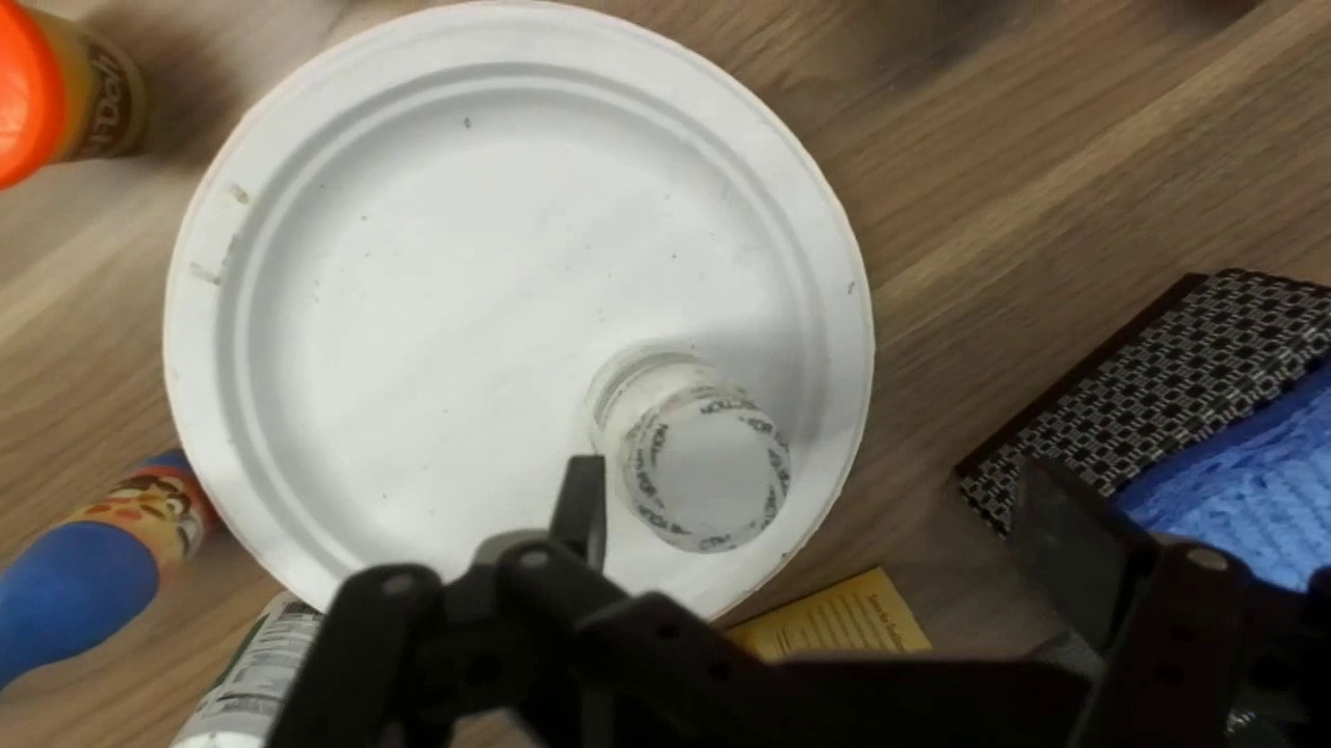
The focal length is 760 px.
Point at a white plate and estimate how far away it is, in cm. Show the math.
Pixel: (511, 198)
Edges: (167, 298), (870, 315)
Apparent size = sqrt((870 - 167)**2 + (315 - 298)**2) = 703 px
Real size ~ 20.9 cm
Depth = focal length * real size / apparent size = 760 * 20.9 / 703 = 22.6 cm
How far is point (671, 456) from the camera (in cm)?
18.3
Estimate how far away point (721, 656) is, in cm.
8.7
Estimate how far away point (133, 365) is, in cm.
24.8
